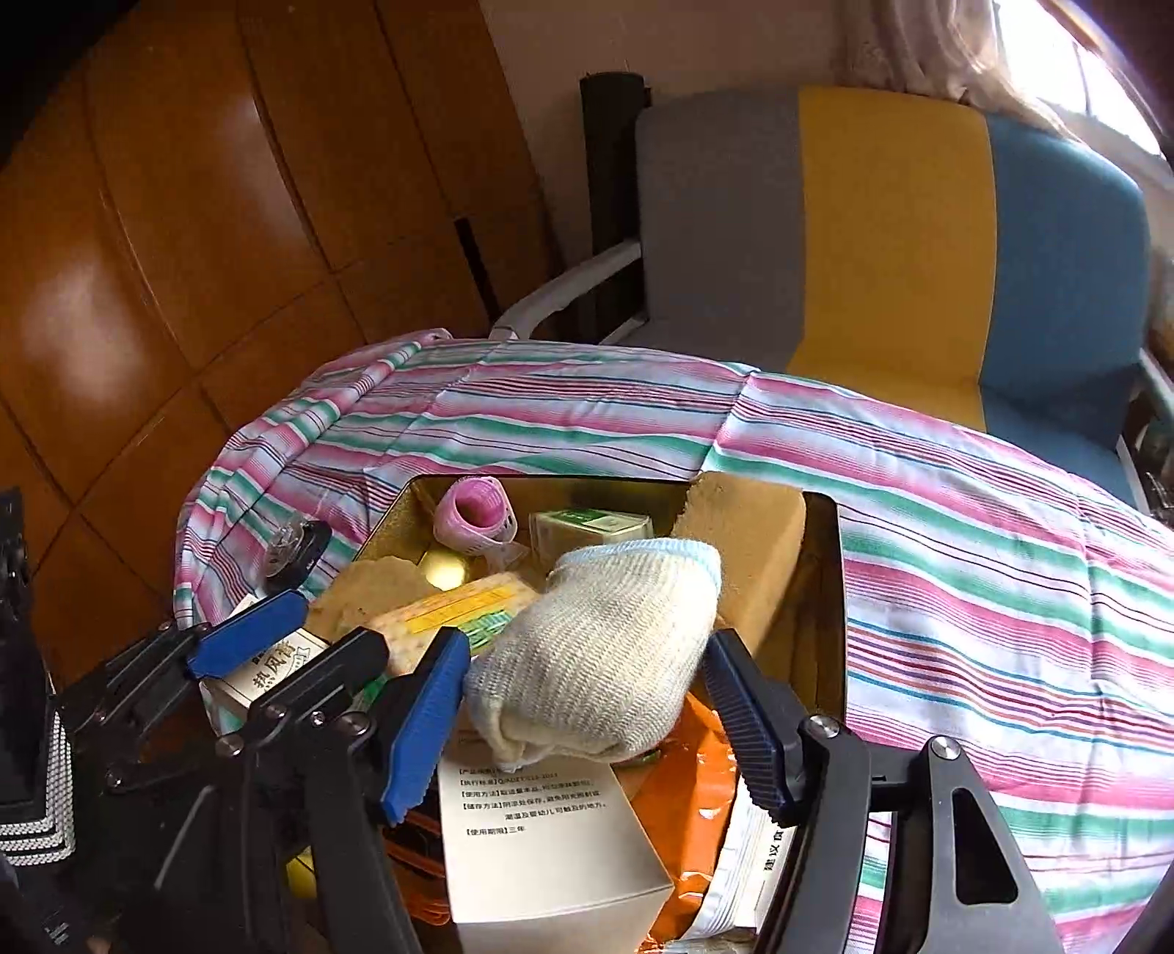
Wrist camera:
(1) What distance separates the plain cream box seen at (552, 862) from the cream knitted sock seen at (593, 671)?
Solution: 4.8 centimeters
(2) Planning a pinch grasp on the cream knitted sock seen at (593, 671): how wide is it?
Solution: 5.7 centimeters
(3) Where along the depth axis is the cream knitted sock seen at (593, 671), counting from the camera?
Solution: 9.4 centimeters
